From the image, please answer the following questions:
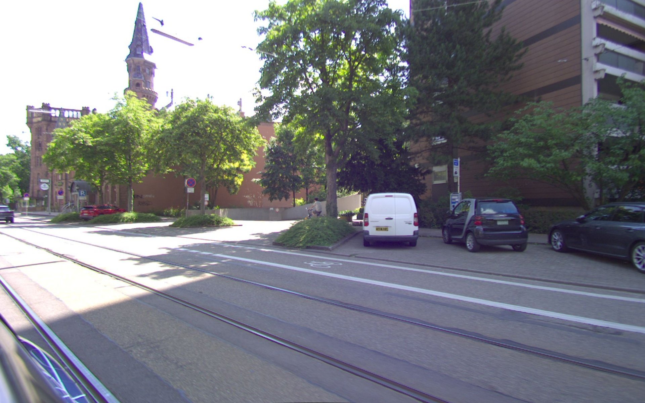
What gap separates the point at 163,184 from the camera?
1636 inches

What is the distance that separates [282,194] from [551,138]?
25.1m

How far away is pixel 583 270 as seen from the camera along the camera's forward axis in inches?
277

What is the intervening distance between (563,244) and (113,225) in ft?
96.2

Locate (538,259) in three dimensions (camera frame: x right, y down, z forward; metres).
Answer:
(5.43, 1.42, 8.24)

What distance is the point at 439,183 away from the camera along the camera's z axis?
77.8ft

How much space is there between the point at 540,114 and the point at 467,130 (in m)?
3.60

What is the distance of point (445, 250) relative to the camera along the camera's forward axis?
1007 centimetres

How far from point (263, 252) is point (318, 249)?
5.68 feet

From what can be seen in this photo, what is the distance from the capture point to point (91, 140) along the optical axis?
27.4 meters

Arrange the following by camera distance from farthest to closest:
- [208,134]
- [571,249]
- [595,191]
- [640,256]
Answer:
[208,134] > [595,191] > [571,249] > [640,256]

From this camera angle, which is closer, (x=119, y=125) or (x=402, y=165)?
(x=402, y=165)

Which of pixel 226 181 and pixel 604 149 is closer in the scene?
pixel 604 149

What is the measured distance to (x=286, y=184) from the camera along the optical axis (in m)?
33.7

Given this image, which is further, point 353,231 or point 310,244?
point 353,231

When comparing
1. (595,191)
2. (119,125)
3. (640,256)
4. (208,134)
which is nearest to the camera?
(640,256)

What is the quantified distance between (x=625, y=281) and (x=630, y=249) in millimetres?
1600

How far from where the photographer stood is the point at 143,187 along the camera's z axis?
134 feet

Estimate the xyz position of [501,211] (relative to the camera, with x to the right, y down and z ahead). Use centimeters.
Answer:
(523, 30, 951)

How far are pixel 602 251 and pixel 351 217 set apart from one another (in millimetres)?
15791

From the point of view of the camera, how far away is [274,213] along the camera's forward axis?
46449mm

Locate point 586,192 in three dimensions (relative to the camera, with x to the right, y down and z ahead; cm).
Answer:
(1074, -31, 1340)

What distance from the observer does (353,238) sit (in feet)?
44.3
